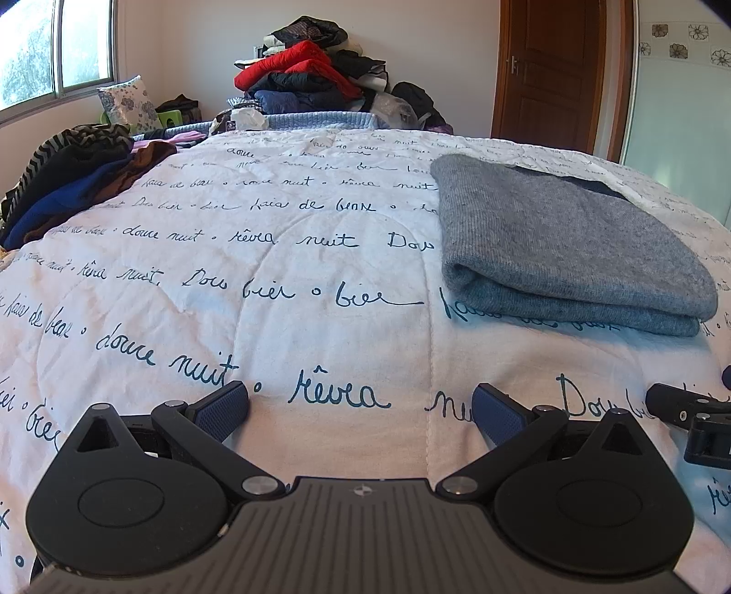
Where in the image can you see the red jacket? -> 310,51
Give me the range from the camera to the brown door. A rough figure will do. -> approximately 1.78 meters
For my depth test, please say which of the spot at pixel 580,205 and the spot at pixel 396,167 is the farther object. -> the spot at pixel 396,167
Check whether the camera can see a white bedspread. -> yes
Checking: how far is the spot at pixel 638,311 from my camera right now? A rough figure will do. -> approximately 0.16 meters
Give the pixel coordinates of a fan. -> can't see any fan
